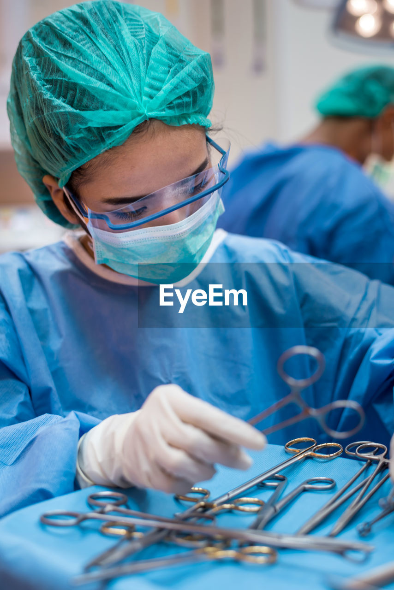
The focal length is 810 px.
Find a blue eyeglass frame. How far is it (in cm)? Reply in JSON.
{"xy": [164, 210], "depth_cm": 75.6}
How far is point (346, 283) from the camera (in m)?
0.915
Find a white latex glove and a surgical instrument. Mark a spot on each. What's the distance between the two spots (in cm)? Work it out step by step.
White latex glove: at (166, 443), depth ≈ 63.3 cm
Surgical instrument: at (212, 531), depth ≈ 56.8 cm
Difference in the image plane ≈ 6.1 cm
Depth difference = 63.3 - 56.8 = 6.5 cm
Total distance = sqrt(difference in the image plane^2 + depth difference^2) = sqrt(6.1^2 + 6.5^2) = 8.9 cm
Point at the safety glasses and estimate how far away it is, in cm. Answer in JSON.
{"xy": [164, 198], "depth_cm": 77.9}
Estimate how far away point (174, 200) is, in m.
0.786
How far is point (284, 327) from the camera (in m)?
0.891
